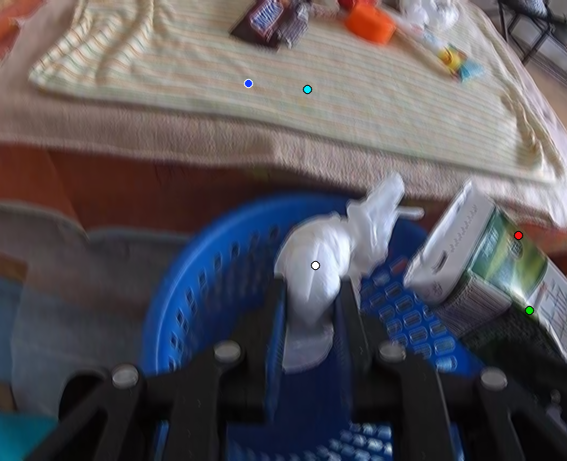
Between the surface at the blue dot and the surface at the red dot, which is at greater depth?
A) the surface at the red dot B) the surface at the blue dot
B)
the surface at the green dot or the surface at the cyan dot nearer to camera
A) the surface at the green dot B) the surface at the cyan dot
A)
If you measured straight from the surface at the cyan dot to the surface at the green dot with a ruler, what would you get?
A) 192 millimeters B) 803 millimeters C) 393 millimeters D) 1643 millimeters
A)
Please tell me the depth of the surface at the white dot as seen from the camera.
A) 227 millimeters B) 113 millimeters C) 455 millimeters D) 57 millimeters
B)
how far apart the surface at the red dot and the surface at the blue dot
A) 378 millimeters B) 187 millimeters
B)
